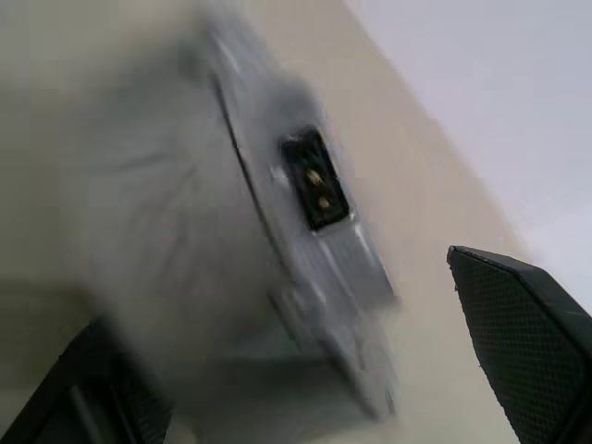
1. distance from camera to pixel column 573, row 400?
about 5.7cm
2. Estimate the distance that separates pixel column 534, row 381 and pixel column 155, row 420.
about 7.5cm
3. Camera distance of pixel column 555, row 313?
about 6.3cm
4. Kindly provide the distance between pixel column 512, row 387 and pixel column 573, row 400.
about 1.6cm
5. Can you tell how far pixel column 512, row 387 is from the camera?
about 7.3cm
6. distance camera pixel column 526, row 301
about 6.8cm
